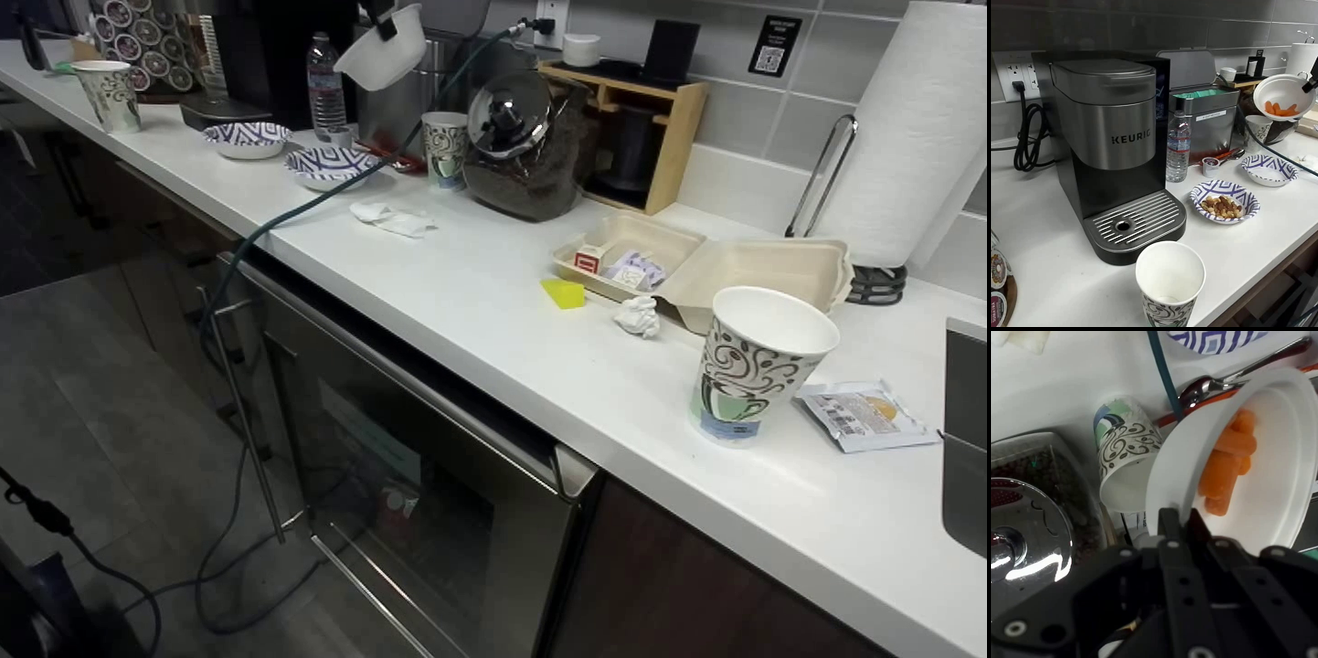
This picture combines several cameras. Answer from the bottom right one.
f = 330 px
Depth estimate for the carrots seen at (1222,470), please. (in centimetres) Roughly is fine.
21 centimetres
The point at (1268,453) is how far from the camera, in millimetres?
244 millimetres
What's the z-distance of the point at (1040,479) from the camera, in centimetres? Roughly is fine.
30 centimetres
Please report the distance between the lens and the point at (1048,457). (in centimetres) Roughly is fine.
31 centimetres
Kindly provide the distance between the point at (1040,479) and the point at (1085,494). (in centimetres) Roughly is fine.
7 centimetres
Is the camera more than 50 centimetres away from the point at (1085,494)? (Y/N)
N
